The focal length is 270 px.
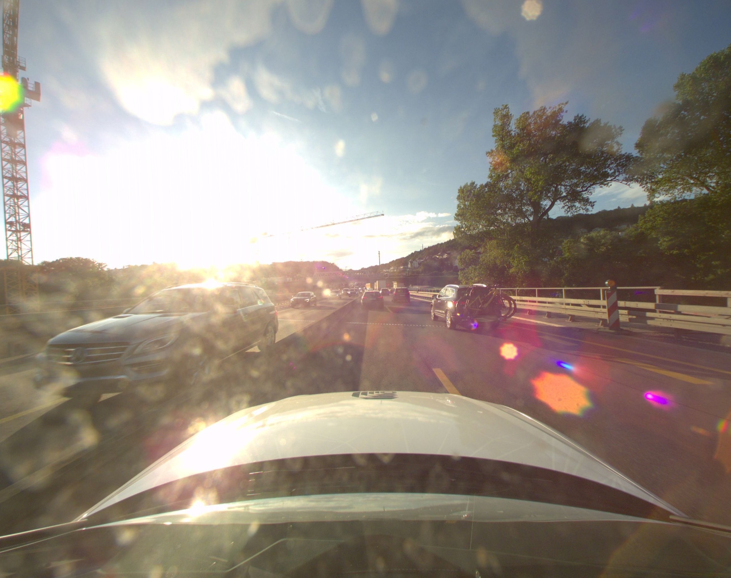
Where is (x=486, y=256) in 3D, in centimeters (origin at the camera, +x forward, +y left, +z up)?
(3967, -1679, 446)

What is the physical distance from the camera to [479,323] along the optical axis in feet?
26.0

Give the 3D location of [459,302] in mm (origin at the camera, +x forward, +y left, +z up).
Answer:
(8904, -2893, -504)

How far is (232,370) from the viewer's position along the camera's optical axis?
321 cm

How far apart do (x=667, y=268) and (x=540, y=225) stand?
1351 centimetres

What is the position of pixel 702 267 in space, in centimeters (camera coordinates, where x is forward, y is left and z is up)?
(2582, -3131, 188)

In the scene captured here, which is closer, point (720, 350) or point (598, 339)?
point (720, 350)

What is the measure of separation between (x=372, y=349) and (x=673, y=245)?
36538 millimetres

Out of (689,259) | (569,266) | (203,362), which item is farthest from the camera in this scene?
(569,266)

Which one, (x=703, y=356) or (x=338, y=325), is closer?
(x=703, y=356)

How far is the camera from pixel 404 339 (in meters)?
8.13

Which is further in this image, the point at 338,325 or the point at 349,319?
the point at 349,319

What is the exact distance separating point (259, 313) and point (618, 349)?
27.3 feet

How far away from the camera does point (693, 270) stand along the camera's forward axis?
2621 cm

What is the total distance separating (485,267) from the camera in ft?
130

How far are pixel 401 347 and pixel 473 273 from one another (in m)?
36.5

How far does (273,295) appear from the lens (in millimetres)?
7948

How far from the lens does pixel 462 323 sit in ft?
28.0

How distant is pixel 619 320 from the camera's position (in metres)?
7.71

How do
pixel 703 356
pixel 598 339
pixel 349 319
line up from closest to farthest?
1. pixel 703 356
2. pixel 598 339
3. pixel 349 319

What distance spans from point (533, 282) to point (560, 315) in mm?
26831

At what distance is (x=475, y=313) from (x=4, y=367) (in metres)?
11.9

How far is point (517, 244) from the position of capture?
41.3 m
